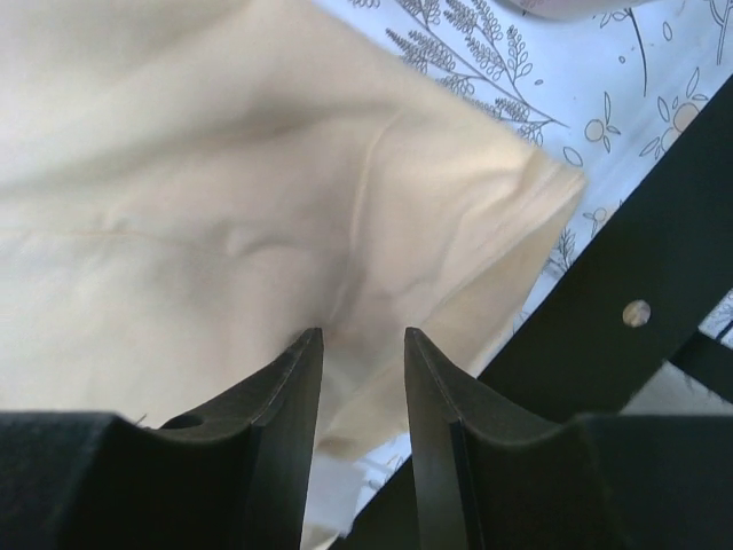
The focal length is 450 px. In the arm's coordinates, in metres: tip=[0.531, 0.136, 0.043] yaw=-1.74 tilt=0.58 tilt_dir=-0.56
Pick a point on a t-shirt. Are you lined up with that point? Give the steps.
T-shirt: at (173, 172)
Going straight down, the gripper lands at: (353, 320)
Gap right in the image ≈ -0.055 m
Gap up in the image ≈ 0.054 m
Image right, in the arm's axes = (cos(yaw), sin(yaw)) = (cos(-1.74), sin(-1.74)) = (-0.168, -0.986)
Image up, in the arm's axes = (-sin(yaw), cos(yaw)) = (0.986, -0.168)
Move = gap right · image right + gap up · image up = -0.055 · (-0.168, -0.986) + 0.054 · (0.986, -0.168) = (0.062, 0.045) m
New position = tip + move = (0.531, 0.136) + (0.062, 0.045) = (0.593, 0.181) m
Length of the move = √(0.062² + 0.045²) = 0.077 m
Lined up (within 0.02 m)? 0.077 ≥ 0.02, so no
